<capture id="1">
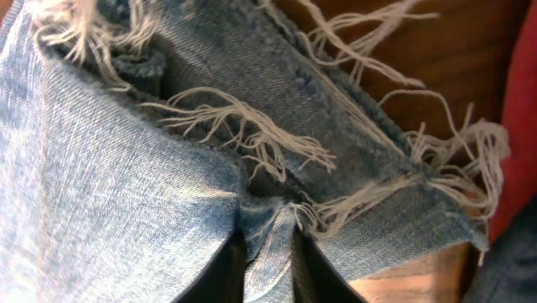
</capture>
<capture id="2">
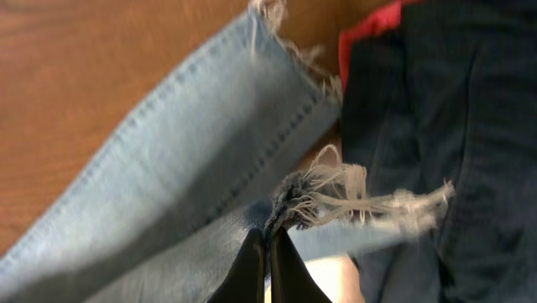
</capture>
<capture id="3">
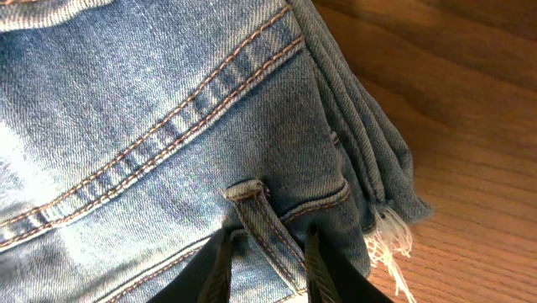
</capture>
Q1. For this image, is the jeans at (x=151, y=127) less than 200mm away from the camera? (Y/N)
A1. Y

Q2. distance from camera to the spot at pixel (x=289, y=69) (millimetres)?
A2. 91

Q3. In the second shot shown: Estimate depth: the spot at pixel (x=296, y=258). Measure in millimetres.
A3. 70

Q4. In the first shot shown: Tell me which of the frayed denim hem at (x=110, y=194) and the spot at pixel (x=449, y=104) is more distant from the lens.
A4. frayed denim hem at (x=110, y=194)

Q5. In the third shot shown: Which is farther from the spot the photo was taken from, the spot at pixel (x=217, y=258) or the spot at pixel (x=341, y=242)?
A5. spot at pixel (x=341, y=242)

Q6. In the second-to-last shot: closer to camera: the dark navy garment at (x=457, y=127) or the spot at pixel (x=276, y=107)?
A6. dark navy garment at (x=457, y=127)

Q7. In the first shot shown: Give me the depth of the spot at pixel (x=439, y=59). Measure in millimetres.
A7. 62

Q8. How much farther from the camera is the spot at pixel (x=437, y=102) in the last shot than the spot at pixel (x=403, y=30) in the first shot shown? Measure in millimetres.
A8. 39

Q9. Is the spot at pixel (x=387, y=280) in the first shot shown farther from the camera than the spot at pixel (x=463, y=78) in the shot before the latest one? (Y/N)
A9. N

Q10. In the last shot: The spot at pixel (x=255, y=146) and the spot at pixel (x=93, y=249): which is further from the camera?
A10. spot at pixel (x=93, y=249)

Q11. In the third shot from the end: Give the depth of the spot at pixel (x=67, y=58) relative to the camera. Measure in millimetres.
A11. 77

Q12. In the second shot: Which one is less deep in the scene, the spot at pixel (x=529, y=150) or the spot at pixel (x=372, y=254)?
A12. spot at pixel (x=529, y=150)

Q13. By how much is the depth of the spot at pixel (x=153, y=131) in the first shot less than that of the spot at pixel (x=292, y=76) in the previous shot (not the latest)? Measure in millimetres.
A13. 160

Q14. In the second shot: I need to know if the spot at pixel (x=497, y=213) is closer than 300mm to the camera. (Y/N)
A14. Y

